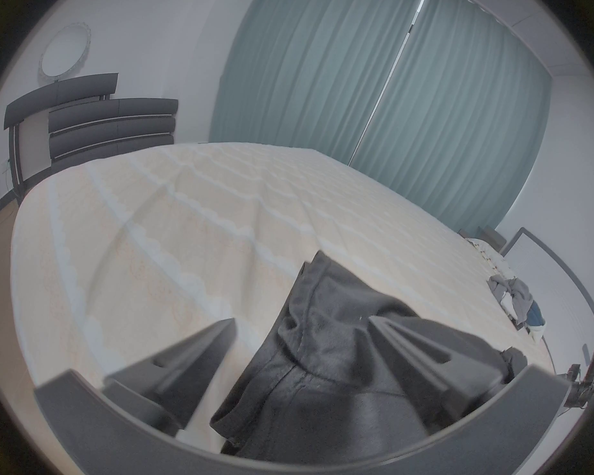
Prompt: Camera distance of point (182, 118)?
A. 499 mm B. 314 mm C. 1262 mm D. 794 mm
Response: C.

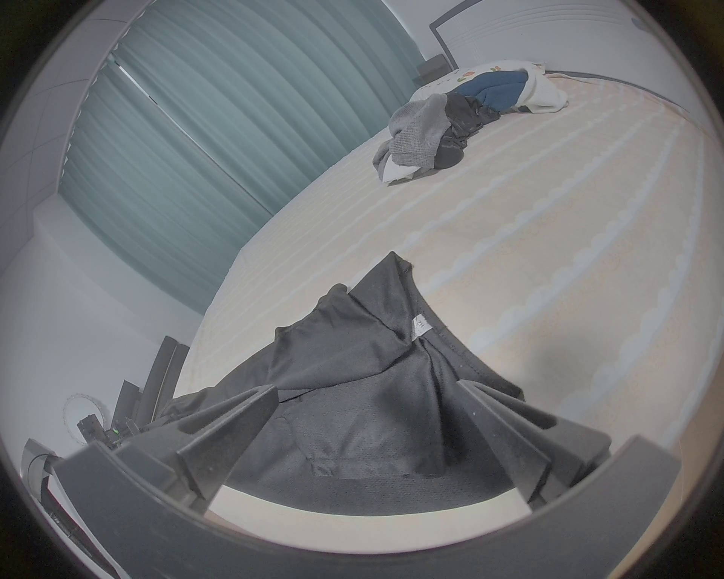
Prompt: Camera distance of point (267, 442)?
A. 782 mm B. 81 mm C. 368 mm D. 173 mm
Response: D.

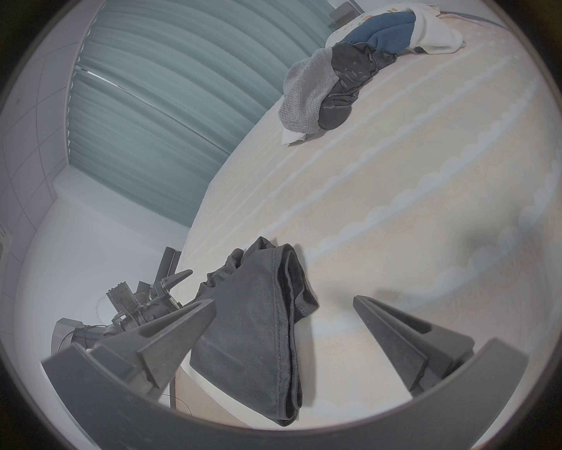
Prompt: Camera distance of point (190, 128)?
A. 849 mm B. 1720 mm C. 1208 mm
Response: C.

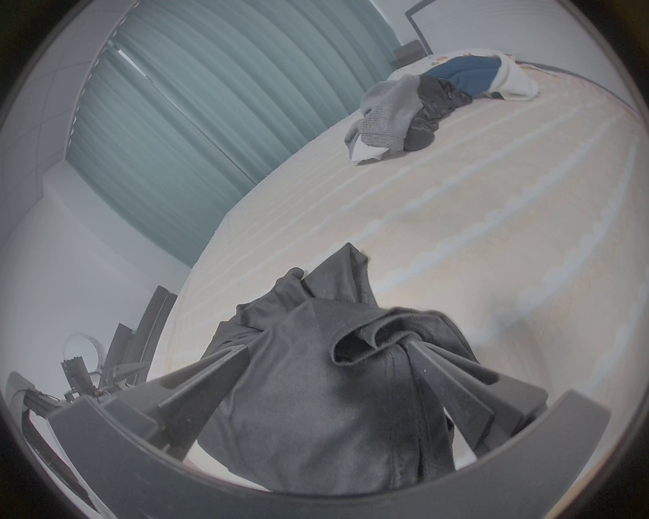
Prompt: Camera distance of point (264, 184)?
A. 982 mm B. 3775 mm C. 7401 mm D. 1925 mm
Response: A.

